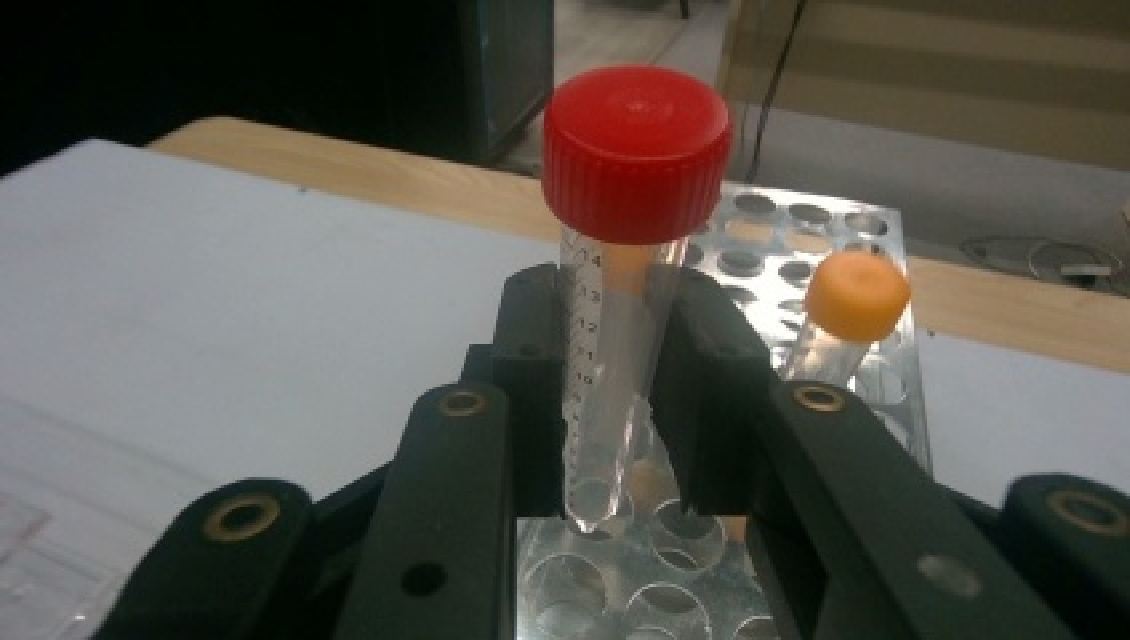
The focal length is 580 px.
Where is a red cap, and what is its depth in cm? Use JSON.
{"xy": [638, 121], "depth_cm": 6.1}
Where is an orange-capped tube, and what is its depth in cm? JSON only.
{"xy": [856, 297], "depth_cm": 12.7}
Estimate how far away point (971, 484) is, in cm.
23.9
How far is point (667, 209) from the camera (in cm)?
6.1
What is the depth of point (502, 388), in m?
0.076
